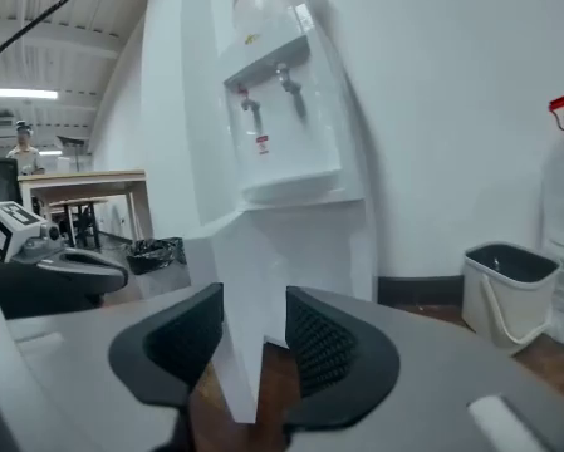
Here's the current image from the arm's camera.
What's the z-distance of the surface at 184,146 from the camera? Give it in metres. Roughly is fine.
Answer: Close to 0.65 m.
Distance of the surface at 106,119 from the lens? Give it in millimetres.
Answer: That's 2151 mm.
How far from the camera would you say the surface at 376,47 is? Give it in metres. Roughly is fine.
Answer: About 0.43 m from the camera.
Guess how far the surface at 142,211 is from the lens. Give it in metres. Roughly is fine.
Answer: Its depth is about 1.63 m.
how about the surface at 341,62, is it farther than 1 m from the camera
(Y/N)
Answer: N
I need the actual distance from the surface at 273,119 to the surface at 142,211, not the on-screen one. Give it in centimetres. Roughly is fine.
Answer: It's about 187 cm.
